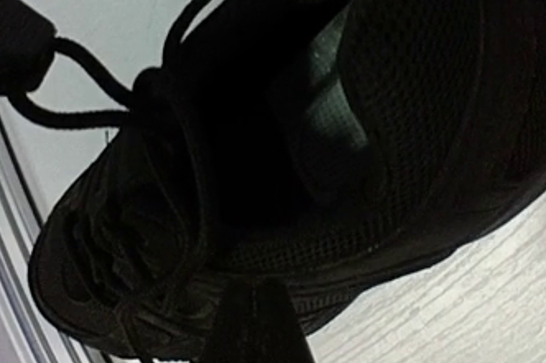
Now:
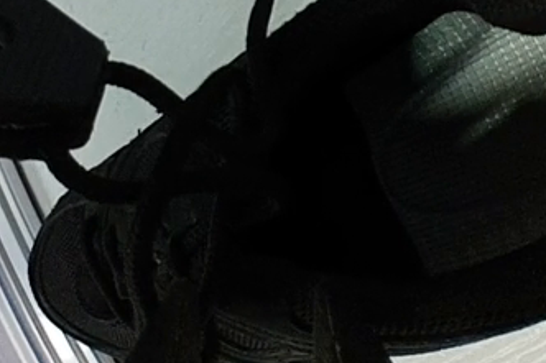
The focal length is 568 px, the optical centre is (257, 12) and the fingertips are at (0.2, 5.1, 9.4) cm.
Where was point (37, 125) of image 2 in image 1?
[2, 70]
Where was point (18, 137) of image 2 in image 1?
out of view
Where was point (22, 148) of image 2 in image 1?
out of view
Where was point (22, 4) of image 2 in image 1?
out of view
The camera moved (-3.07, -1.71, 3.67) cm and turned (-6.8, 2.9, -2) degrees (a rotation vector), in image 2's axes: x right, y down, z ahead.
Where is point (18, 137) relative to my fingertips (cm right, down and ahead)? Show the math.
Match in image 1: out of view, so can't triangulate
Estimated depth ≈ 7.8 cm
Right of the camera ≈ -3.6 cm
Down from the camera ≈ 1.9 cm
From the fingertips = (right, down, depth) − fingertips = (-3.6, 1.9, 7.8) − (0.2, 5.1, 9.4) = (-3.8, -3.2, -1.6) cm
Is that point where the fingertips would close? no
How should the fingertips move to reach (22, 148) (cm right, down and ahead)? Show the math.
Match in image 1: out of view, so can't triangulate
Estimated depth ≈ 7.9 cm
Right of the camera ≈ -3.6 cm
Down from the camera ≈ 2.1 cm
From the fingertips = (right, down, depth) − fingertips = (-3.6, 2.1, 7.9) − (0.2, 5.1, 9.4) = (-3.8, -3.0, -1.5) cm
Is that point where the fingertips would close? no
